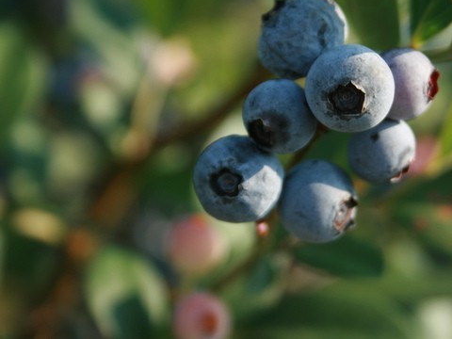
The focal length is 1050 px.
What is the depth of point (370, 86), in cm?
15.6
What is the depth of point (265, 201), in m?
0.167
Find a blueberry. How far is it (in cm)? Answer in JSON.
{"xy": [237, 180], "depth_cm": 16.5}
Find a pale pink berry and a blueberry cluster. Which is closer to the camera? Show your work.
Pale pink berry: at (195, 245), depth ≈ 24.0 cm
Blueberry cluster: at (299, 112), depth ≈ 16.3 cm
Compare the depths: 16.3 < 24.0
Answer: blueberry cluster
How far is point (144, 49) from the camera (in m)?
0.327
